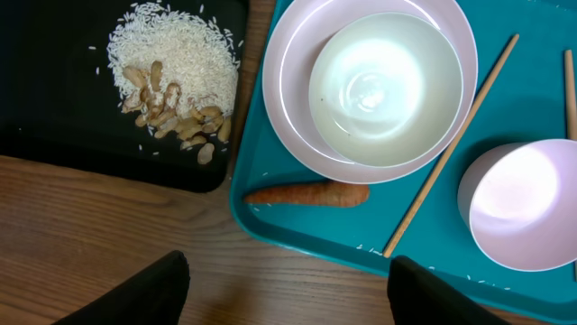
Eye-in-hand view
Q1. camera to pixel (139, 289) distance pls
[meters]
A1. About 0.067 meters.

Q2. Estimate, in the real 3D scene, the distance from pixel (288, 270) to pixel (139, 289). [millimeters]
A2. About 279 millimeters, straight-line.

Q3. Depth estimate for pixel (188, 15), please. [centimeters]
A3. The depth is 27.0 centimeters.

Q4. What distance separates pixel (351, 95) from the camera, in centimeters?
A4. I'd estimate 27.5 centimeters.

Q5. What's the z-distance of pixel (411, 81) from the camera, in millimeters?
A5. I'd estimate 269 millimeters.

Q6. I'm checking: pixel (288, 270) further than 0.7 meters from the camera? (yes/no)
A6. no

